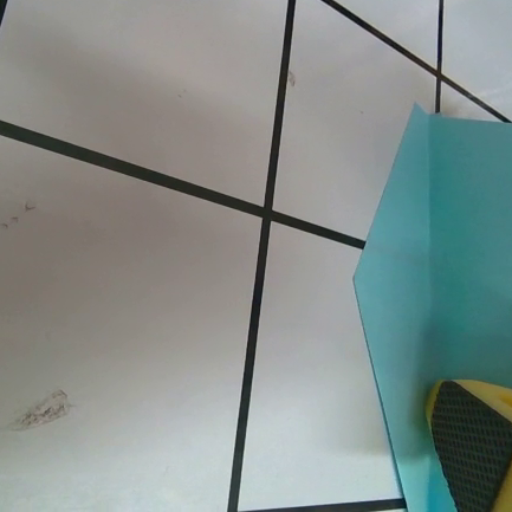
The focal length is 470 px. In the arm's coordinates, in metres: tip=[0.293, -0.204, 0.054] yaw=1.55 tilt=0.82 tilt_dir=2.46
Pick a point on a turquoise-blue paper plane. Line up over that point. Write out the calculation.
Turquoise-blue paper plane: at (441, 286)
Where the gripper would land: (116, 372)
Error right in the image ~ 0.157 m
Error up in the image ~ 0.026 m
Image right, in the arm's axes = (cos(yaw), sin(yaw)) = (cos(1.55), sin(1.55)) = (0.021, 1.000)
Image up, in the arm's axes = (-sin(yaw), cos(yaw)) = (-1.000, 0.021)
Move = error right * image right + error up * image up = 0.157 * (0.021, 1.000) + 0.026 * (-1.000, 0.021) = (-0.023, 0.158) m
Goal = tip + move = (0.293, -0.204) + (-0.023, 0.158) = (0.270, -0.046) m
Distance to move = sqrt((-0.023)**2 + 0.158**2) = 0.160 m
Already lined up (within 0.02 m)? 0.160 >= 0.02, so no
